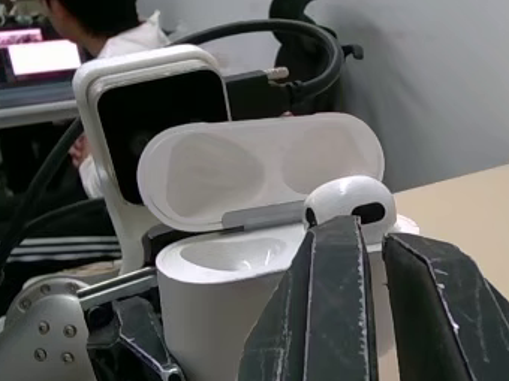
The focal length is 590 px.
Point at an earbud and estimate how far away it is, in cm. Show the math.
Pixel: (361, 197)
Endpoints: (310, 194), (395, 218)
Size in pixels = √((395 − 310)² + (218 − 194)²) = 88 px
Real size ≈ 2.3 cm
Depth = focal length × real size ÷ size in pixels = 590 × 2.3 ÷ 88 = 15.4 cm
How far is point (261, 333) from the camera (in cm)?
6.6
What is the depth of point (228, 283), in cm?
14.8
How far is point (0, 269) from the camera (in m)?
0.24
